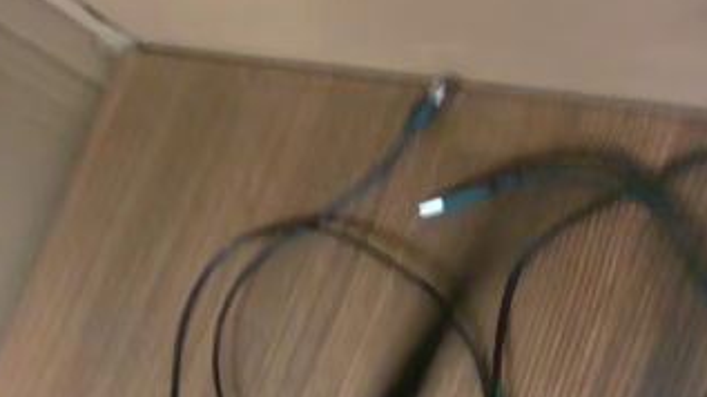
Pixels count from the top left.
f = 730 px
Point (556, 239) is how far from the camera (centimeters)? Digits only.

33.2

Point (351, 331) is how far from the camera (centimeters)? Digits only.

36.8

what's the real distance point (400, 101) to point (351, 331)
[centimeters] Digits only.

12.7

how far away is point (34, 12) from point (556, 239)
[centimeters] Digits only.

38.7

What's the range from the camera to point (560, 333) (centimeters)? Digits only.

31.7

